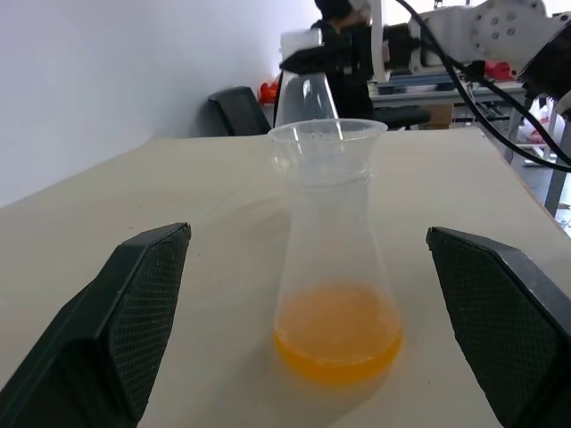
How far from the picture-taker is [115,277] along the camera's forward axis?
65mm

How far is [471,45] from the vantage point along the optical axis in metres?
0.312

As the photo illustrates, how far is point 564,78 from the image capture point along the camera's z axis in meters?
0.286

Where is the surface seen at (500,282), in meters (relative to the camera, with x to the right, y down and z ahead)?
(0.043, 0.013, 0.069)

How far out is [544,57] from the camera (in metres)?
0.288

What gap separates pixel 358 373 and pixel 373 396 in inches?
0.59

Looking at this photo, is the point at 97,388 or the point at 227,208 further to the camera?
the point at 227,208

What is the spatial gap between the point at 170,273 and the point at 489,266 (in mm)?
72

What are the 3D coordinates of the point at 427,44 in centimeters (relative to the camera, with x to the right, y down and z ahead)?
(13.2, -15.8, 32.1)

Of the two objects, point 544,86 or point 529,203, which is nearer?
point 544,86

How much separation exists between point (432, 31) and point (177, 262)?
333 millimetres

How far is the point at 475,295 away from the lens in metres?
0.077

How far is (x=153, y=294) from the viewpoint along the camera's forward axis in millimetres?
74

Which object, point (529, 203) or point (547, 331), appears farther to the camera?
point (529, 203)

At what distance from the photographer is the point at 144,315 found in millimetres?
69

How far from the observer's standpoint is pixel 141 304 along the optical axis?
0.068 meters

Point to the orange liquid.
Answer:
(338, 333)

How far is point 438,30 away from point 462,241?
0.305 m
